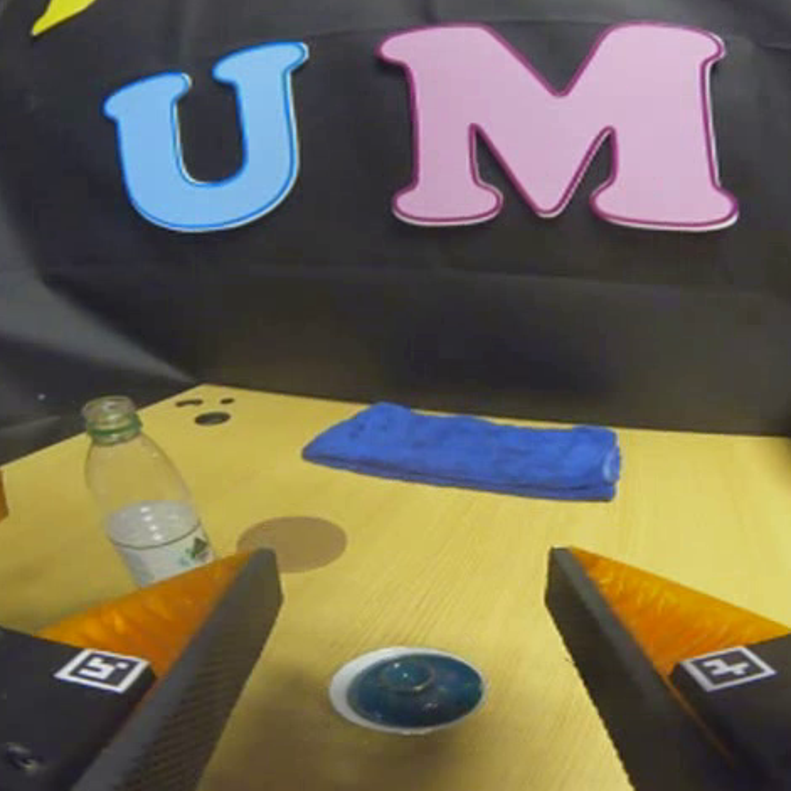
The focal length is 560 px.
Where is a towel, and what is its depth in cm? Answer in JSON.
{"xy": [461, 448], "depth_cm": 66.3}
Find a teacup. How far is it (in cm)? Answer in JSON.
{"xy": [406, 690], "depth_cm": 32.1}
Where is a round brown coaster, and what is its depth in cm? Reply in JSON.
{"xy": [291, 542], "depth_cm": 51.5}
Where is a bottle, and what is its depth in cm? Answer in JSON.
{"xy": [145, 492], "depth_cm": 28.0}
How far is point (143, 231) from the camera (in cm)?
73.6
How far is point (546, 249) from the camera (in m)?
0.586
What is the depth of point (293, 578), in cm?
46.1
